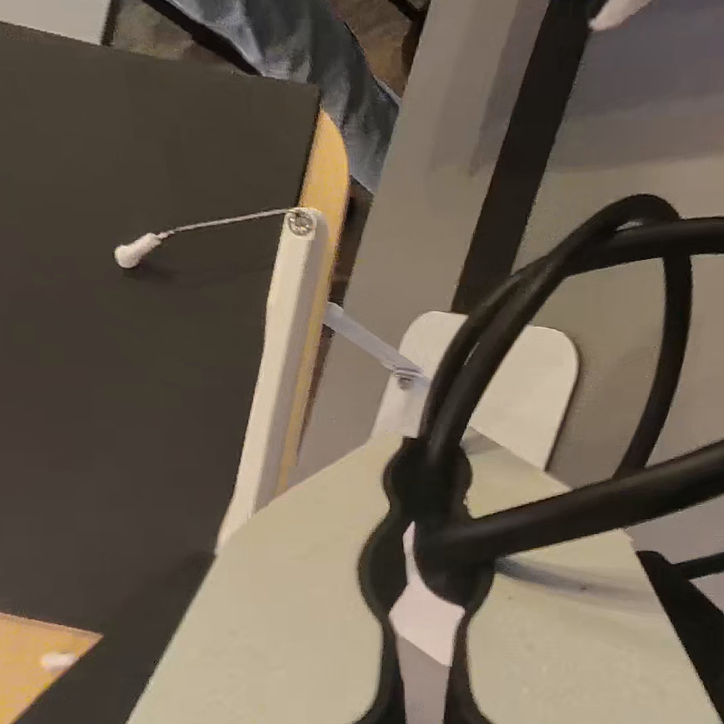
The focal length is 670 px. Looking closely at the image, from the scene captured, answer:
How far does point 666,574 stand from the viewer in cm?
8.4

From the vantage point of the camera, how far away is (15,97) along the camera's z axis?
39.0cm

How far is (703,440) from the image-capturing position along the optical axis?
0.33 metres

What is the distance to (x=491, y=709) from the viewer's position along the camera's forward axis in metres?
0.06

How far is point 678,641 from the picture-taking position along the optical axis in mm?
71

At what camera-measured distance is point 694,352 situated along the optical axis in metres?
0.35

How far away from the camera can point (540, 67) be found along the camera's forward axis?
19.99 inches
